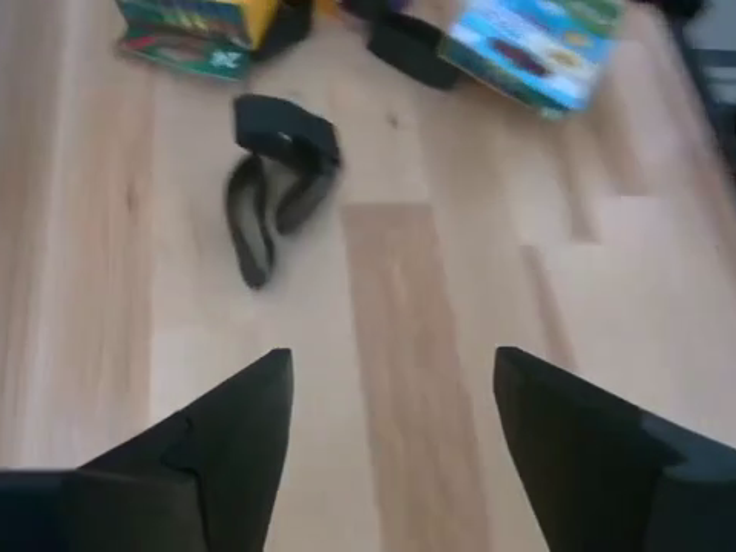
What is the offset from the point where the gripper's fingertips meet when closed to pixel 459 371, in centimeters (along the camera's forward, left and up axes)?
(11.9, -3.5, -2.4)

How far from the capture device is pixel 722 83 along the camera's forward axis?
0.329 metres

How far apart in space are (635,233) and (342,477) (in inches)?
7.97

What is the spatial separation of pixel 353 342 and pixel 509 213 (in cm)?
11.0

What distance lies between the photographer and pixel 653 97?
1.032 ft

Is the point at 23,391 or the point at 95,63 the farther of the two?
the point at 95,63

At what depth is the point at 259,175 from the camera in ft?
0.748

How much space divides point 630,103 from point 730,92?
0.076m

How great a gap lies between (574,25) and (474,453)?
22.8cm

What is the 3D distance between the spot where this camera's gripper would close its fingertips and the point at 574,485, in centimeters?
4.3

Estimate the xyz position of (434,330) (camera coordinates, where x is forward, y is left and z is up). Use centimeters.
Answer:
(23.3, -3.1, -2.5)

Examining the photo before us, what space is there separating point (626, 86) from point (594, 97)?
0.027 meters

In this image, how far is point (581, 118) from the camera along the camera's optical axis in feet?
0.975

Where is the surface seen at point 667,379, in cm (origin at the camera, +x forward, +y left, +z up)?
(24.7, -14.8, -5.1)

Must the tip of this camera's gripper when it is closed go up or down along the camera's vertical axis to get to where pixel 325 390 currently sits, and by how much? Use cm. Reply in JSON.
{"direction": "down", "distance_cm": 2.9}

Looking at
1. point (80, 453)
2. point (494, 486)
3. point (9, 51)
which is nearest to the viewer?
point (80, 453)

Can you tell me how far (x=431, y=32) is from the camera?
274 millimetres

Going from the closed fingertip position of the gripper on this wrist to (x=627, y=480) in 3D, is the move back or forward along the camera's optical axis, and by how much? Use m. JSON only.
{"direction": "back", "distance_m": 0.045}

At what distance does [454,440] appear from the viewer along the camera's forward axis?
21.7 cm

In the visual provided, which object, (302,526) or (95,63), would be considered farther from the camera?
(95,63)

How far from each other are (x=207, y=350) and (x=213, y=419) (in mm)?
148

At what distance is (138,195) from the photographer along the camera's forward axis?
0.229 meters

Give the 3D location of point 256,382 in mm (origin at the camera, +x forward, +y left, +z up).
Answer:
(85, 19, -18)

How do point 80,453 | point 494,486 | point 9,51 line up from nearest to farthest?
1. point 80,453
2. point 494,486
3. point 9,51

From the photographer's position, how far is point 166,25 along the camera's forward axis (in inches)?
9.78

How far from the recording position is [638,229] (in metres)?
0.276

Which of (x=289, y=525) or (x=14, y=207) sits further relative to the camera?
(x=14, y=207)
